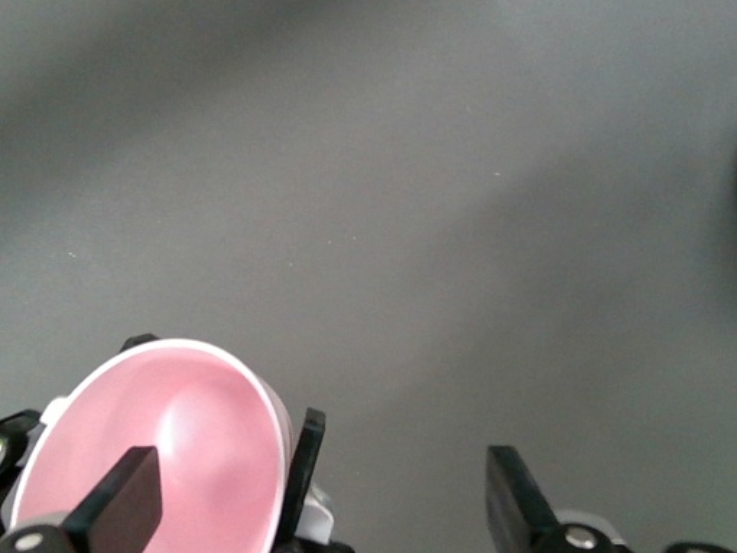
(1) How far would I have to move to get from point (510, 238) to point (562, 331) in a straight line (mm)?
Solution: about 105 mm
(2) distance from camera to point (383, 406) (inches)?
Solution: about 21.9 in
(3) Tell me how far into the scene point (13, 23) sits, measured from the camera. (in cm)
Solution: about 47.8 cm
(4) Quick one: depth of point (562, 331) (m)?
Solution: about 0.542 m
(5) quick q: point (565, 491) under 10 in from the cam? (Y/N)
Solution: N
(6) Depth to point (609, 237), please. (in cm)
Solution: about 52.3 cm
